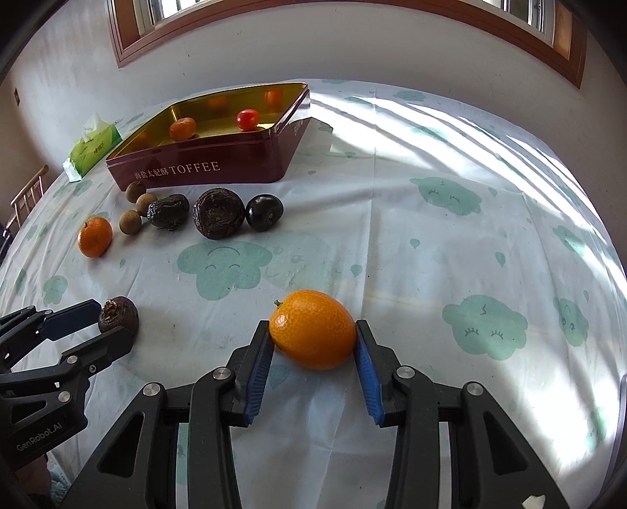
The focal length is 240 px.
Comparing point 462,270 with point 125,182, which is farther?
point 125,182

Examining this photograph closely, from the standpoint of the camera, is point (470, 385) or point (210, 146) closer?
point (470, 385)

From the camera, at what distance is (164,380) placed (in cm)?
11.2

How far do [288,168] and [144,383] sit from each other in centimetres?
21.4

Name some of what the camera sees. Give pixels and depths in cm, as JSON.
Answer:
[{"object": "small orange fruit", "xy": [314, 329], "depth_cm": 9.9}]

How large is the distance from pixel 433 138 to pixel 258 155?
227mm

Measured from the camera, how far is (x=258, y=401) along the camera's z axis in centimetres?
7.7

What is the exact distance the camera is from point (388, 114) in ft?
0.972

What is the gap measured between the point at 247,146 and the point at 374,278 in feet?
0.470

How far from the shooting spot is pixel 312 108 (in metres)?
0.315

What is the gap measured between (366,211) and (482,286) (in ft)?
0.337

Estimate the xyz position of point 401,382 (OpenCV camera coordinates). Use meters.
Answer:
(0.030, 0.040, 0.071)

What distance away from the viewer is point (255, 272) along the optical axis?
15.2 cm

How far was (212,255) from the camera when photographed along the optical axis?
0.161 m

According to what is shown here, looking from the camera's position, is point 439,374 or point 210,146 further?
point 210,146

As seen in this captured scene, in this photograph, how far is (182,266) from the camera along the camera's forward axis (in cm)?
15.8

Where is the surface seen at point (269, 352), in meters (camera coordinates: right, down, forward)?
(-0.019, 0.039, 0.102)

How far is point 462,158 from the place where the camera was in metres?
0.228
